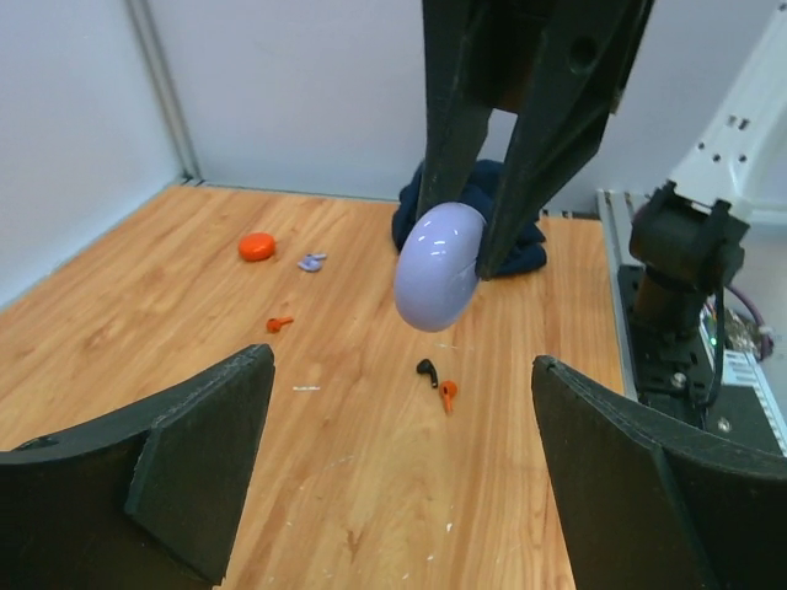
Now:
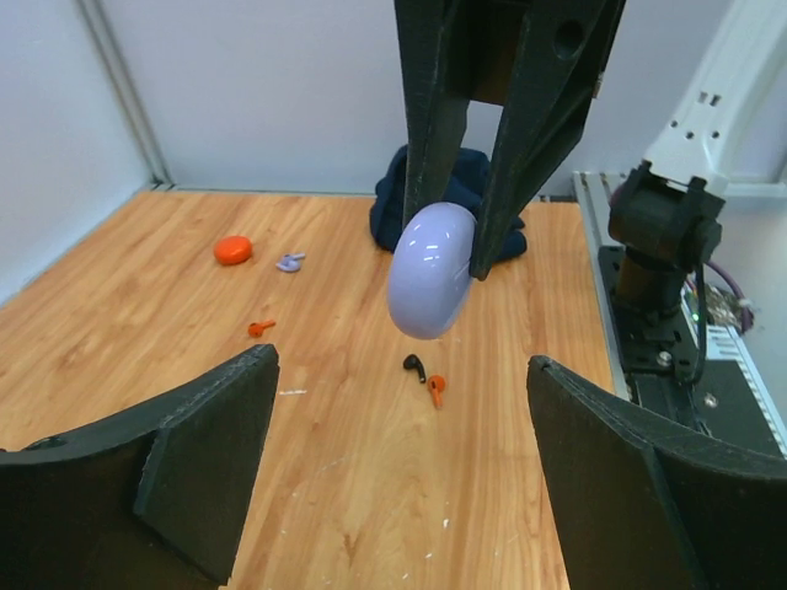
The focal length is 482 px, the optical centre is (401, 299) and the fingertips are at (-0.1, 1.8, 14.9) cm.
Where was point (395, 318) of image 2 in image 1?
[401, 311]
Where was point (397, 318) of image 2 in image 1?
[403, 311]
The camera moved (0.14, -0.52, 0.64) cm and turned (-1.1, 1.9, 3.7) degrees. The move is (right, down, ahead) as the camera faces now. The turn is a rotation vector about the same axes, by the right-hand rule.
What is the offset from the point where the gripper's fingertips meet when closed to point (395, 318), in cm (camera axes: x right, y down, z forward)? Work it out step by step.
In image 1: (401, 311)
Lens distortion: small
Corrected for the turn = (401, 311) rotated by (1.1, -1.9, -3.7) degrees = (385, 302)
Parallax in y = 302 - 318 = -16 px
Pixels from centre = 302 - 299 = 3 px
Depth = (focal length * move down - pixels from centre * move ahead) / parallax = (482 * (-0.52) - 3 * 0.64) / (-16) = (-250.64 - 1.92) / (-16) = -252.56 / (-16) = 15.8 cm
Right of the camera = (x - centre x) * depth / focal length = (395 - 401) * 15.8 / 482 = -0.2 cm
Down from the camera = (y - centre y) * depth / focal length = (318 - 299) * 15.8 / 482 = 0.6 cm
Offset = (right, down, depth) - fingertips = (-0.2, 0.6, 15.8) - (-0.1, 1.8, 14.9) = (-0.1, -1.2, 0.9) cm
Between the fingers? maybe
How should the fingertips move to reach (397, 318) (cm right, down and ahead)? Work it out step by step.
In image 1: (403, 311)
Lens distortion: small
Corrected for the turn = (403, 311) rotated by (1.1, -1.9, -3.7) degrees = (387, 302)
Parallax in y = 302 - 318 = -16 px
Pixels from centre = 302 - 299 = 3 px
Depth = (focal length * move down - pixels from centre * move ahead) / parallax = (482 * (-0.52) - 3 * 0.64) / (-16) = (-250.64 - 1.92) / (-16) = -252.56 / (-16) = 15.8 cm
Right of the camera = (x - centre x) * depth / focal length = (397 - 401) * 15.8 / 482 = -0.1 cm
Down from the camera = (y - centre y) * depth / focal length = (318 - 299) * 15.8 / 482 = 0.6 cm
Offset = (right, down, depth) - fingertips = (-0.1, 0.6, 15.8) - (-0.1, 1.8, 14.9) = (0.0, -1.2, 0.9) cm
Between the fingers? maybe
